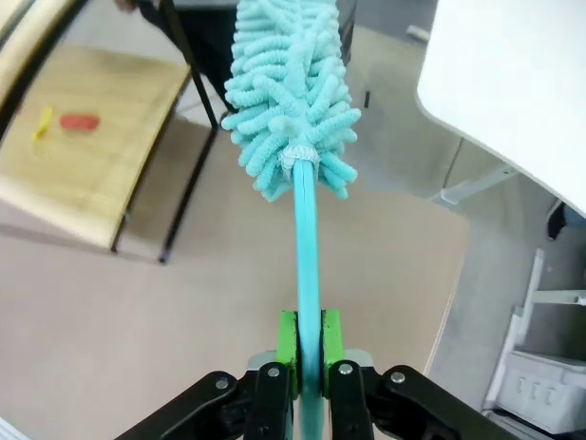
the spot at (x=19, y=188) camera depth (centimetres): 31
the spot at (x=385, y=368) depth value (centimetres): 41
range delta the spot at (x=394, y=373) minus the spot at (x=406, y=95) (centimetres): -126
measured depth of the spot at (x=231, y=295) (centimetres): 44
